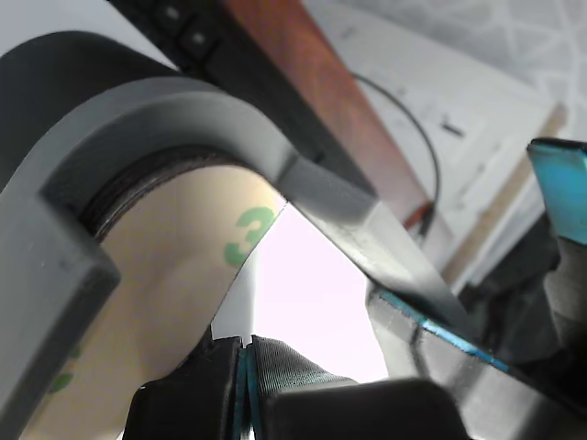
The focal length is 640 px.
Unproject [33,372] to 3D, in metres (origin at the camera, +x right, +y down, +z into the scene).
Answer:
(-0.035, 0.018, 0.073)

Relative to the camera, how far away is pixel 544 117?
171.0 cm

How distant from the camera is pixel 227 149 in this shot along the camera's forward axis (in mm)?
109

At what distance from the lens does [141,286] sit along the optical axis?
10.0cm

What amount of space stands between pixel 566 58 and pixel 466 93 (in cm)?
58.7

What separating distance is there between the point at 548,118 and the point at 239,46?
145.0 centimetres

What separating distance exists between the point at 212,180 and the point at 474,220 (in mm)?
1499

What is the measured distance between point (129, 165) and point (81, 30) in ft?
0.187

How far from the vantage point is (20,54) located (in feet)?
0.383

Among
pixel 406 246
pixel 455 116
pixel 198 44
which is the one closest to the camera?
pixel 406 246

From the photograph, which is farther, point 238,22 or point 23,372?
point 238,22

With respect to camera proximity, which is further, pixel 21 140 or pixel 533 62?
pixel 533 62

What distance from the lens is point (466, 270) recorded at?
153.1 cm

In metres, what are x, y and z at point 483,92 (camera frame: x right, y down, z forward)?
(0.530, -0.421, 1.757)

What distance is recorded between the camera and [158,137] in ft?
0.320

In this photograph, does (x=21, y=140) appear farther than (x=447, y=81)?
No

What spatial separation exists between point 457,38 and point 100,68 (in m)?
2.122

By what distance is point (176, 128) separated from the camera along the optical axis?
9.9cm

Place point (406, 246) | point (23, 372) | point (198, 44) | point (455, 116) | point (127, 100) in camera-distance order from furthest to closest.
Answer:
point (455, 116) > point (198, 44) > point (406, 246) > point (127, 100) > point (23, 372)

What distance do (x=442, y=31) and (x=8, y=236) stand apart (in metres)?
2.159

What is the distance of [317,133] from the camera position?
634mm

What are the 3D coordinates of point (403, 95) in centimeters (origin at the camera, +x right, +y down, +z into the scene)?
(27.6, -38.6, 170.8)

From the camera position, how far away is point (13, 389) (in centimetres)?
7.3
